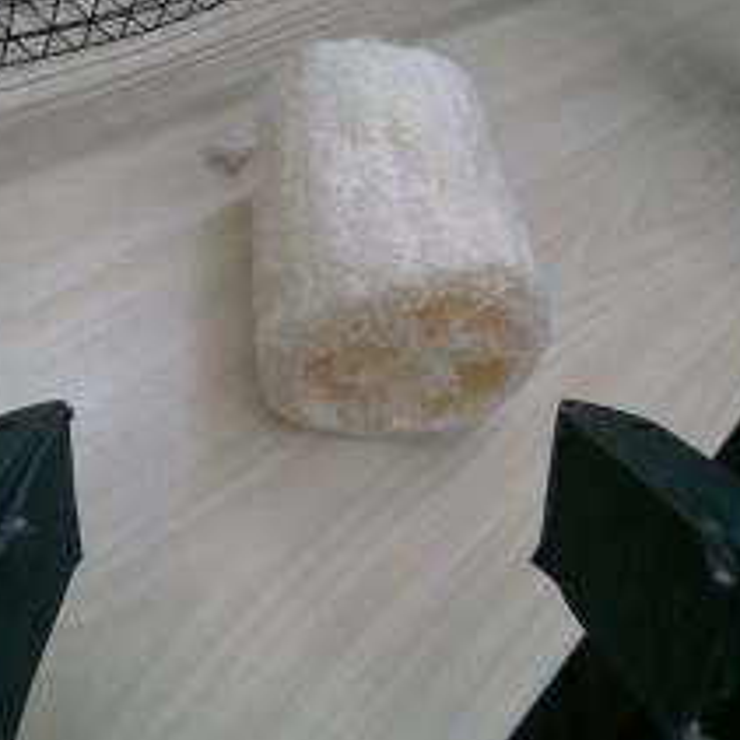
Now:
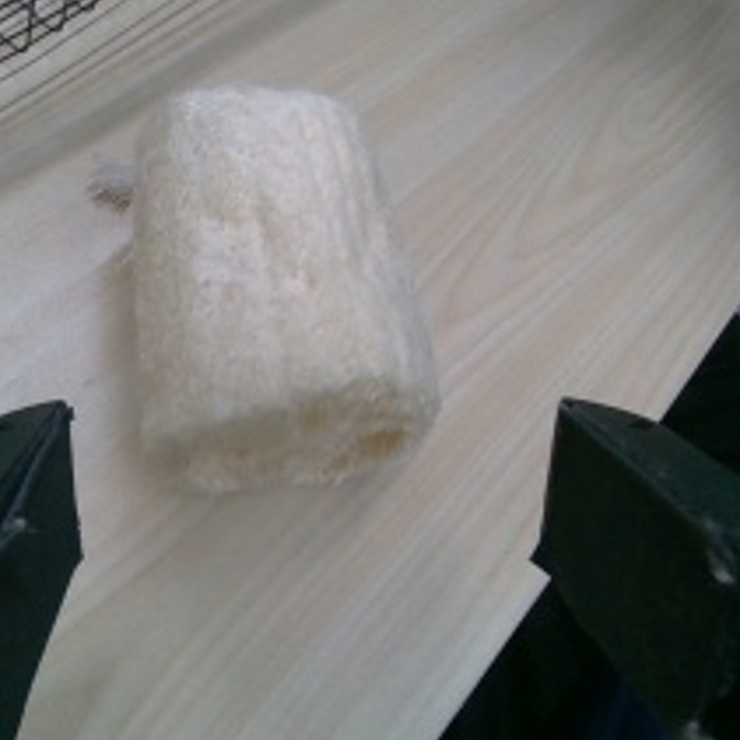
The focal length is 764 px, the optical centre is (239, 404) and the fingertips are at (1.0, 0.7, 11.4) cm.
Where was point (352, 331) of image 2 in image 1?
[485, 226]
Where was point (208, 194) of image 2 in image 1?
[341, 118]
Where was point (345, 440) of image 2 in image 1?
[457, 363]
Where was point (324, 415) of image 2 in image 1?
[451, 311]
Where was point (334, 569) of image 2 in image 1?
[422, 526]
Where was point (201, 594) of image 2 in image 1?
[295, 527]
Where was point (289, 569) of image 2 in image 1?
[378, 518]
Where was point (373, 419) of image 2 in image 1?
[492, 331]
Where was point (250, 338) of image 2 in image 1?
[385, 227]
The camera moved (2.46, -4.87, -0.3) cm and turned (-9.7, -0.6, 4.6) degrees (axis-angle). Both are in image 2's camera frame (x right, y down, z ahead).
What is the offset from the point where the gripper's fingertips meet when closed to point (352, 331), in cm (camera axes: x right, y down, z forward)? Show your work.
Same point in image 1: (485, 226)
Lens distortion: small
Corrected for the turn = (485, 226) rotated by (9.7, 0.6, -4.6) degrees = (487, 61)
Parallax in y = 61 − 331 = -270 px
Pixels from centre = 61 − 404 = -343 px
Depth = (focal length × move down − pixels from centre × move ahead) ÷ parallax = (764 × (-4.87) − (-343) × (-0.3)) ÷ (-270) = (-3720.68 − 102.9) ÷ (-270) = -3823.58 ÷ (-270) = 14.2 cm
Right of the camera = (x − centre x) × depth ÷ focal length = (352 − 239) × 14.2 ÷ 764 = 2.1 cm
Down from the camera = (y − centre y) × depth ÷ focal length = (331 − 404) × 14.2 ÷ 764 = -1.4 cm
From the fingertips = (right, down, depth) − fingertips = (2.1, -1.4, 14.2) − (1.0, 0.7, 11.4) = (1.1, -2.1, 2.8) cm
Would closing now pinch that exact spot? no
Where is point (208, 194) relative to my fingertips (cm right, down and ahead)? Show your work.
Same point in image 1: (341, 118)
Lens distortion: small
Corrected for the turn = (341, 118) rotated by (9.7, 0.6, -4.6) degrees = (327, -50)
Parallax in y = -50 − 194 = -244 px
Pixels from centre = -50 − 404 = -454 px
Depth = (focal length × move down − pixels from centre × move ahead) ÷ parallax = (764 × (-4.87) − (-454) × (-0.3)) ÷ (-244) = (-3720.68 − 136.2) ÷ (-244) = -3856.88 ÷ (-244) = 15.8 cm
Right of the camera = (x − centre x) × depth ÷ focal length = (208 − 239) × 15.8 ÷ 764 = -0.6 cm
Down from the camera = (y − centre y) × depth ÷ focal length = (194 − 404) × 15.8 ÷ 764 = -4.3 cm
From the fingertips = (right, down, depth) − fingertips = (-0.6, -4.3, 15.8) − (1.0, 0.7, 11.4) = (-1.6, -5.0, 4.4) cm
Would closing now pinch that exact spot? no
